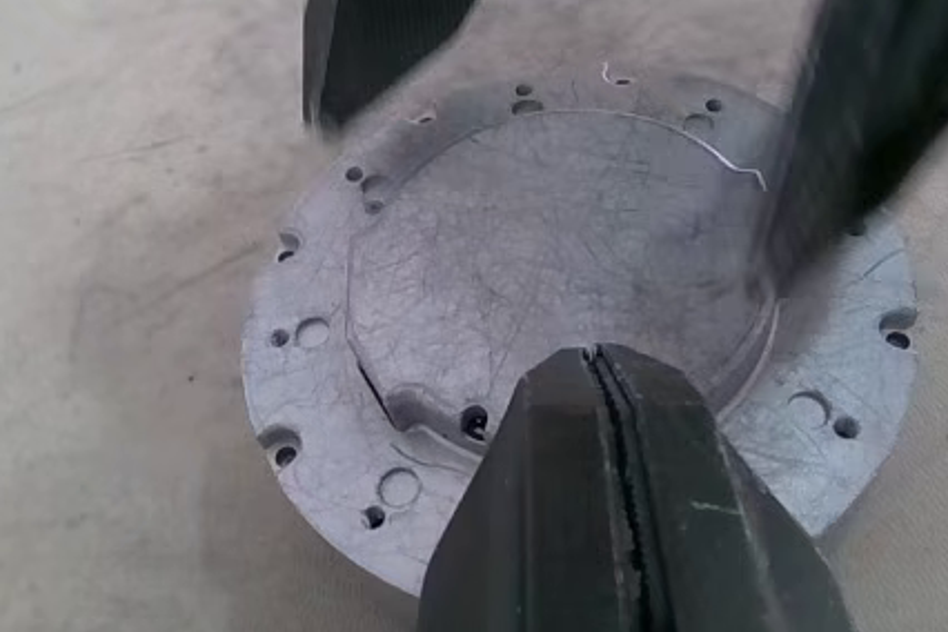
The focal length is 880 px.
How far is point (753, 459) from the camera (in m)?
0.102
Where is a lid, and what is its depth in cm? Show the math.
Position in the image: (575, 321)
Endpoints: (243, 368), (912, 271)
Size in the image = sqrt((912 - 243)**2 + (368 - 271)**2) = 676 px
Actual size ~ 9.5 cm
Distance from the camera = focal length * actual size / size in the image = 880 * 9.5 / 676 = 12.4 cm
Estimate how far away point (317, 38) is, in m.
0.138
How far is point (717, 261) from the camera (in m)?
0.123
